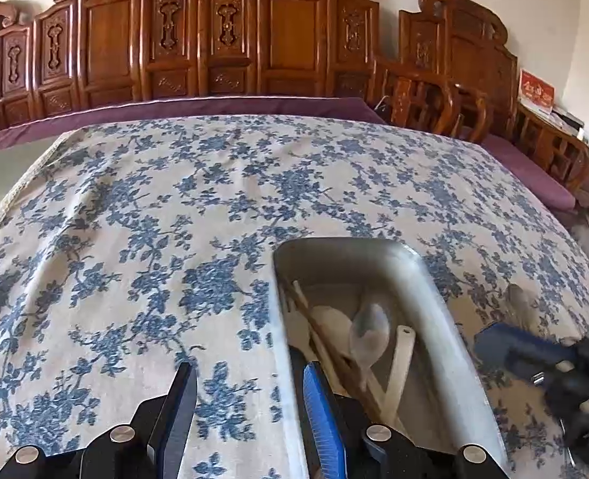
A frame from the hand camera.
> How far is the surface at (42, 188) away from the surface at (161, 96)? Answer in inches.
about 34.8 inches
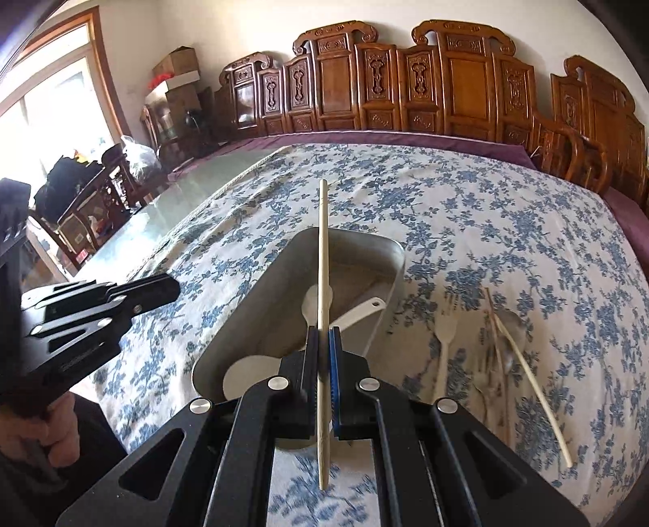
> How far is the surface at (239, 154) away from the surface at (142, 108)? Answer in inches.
about 56.8 inches
